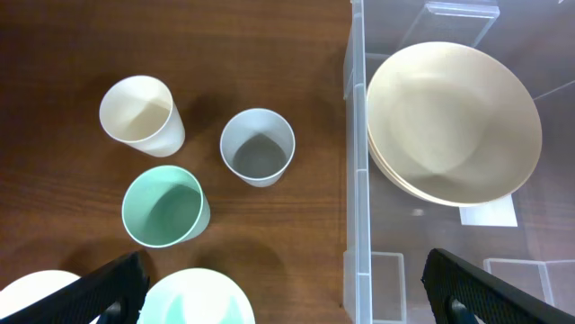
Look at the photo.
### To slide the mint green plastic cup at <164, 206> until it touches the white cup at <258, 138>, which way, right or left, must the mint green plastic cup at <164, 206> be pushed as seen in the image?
right

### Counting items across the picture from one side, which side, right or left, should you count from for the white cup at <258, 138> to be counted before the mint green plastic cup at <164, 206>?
right

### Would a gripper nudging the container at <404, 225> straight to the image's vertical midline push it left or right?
left

